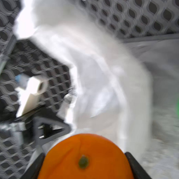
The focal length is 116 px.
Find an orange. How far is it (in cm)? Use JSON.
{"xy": [84, 170], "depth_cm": 6.8}
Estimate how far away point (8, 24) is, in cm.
55.1
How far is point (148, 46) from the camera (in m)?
0.491
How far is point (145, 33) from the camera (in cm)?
53.6
